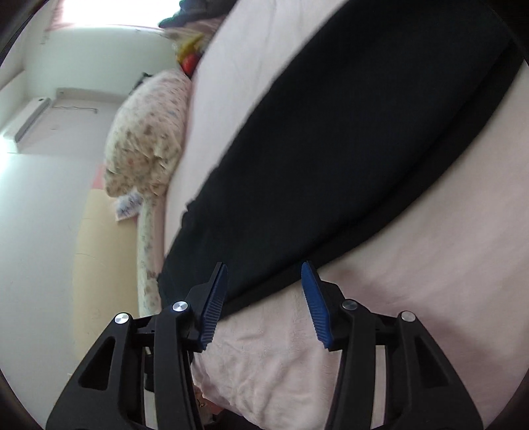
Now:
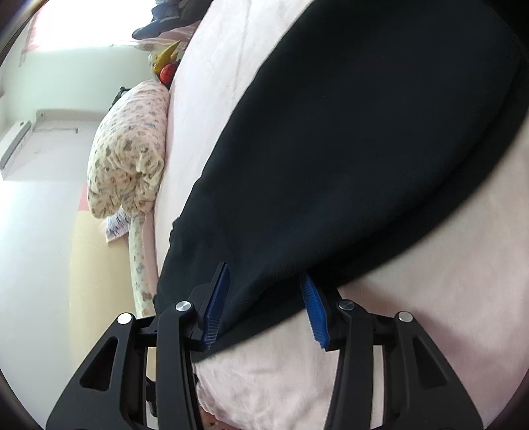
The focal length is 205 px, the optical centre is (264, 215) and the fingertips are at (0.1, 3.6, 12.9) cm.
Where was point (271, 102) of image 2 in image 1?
[283, 108]
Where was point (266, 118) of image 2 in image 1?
[277, 121]
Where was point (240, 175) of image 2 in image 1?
[252, 166]
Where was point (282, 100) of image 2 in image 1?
[291, 108]
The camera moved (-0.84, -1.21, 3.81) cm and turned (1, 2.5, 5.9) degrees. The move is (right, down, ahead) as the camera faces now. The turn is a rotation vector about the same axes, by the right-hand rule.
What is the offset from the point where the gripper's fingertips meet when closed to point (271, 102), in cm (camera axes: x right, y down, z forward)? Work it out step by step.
Match in image 1: (283, 108)
Lens distortion: large, but it has little effect on this depth
Corrected for the turn = (283, 108) rotated by (-1, -2.5, -5.9) degrees = (263, 112)
Shift in y = 112 − 102 = 10 px
Pixels from centre = 112 − 215 = -103 px
Depth = (focal length × move down − pixels from centre × move ahead) / shift = (205 × (-1.21) − (-103) × 3.81) / 10 = (-248.05 − (-392.43)) / 10 = 144.38 / 10 = 14.4 cm
Right of the camera ≈ 0.6 cm
Down from the camera ≈ -9.0 cm
Offset = (right, down, depth) − fingertips = (0.6, -9.0, 14.4) − (0.1, 3.6, 12.9) = (0.5, -12.6, 1.5) cm
Would closing now pinch that exact spot? no
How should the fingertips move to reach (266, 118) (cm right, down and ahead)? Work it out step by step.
Match in image 1: (277, 121)
Lens distortion: small
Corrected for the turn = (277, 121) rotated by (-1, -2.5, -5.9) degrees = (259, 125)
Shift in x = 259 − 266 = -7 px, too small to triangulate
Estimated depth ≈ 15.6 cm
Right of the camera ≈ 0.2 cm
Down from the camera ≈ -8.0 cm
Offset = (right, down, depth) − fingertips = (0.2, -8.0, 15.6) − (0.1, 3.6, 12.9) = (0.1, -11.6, 2.7) cm
Would closing now pinch that exact spot? no
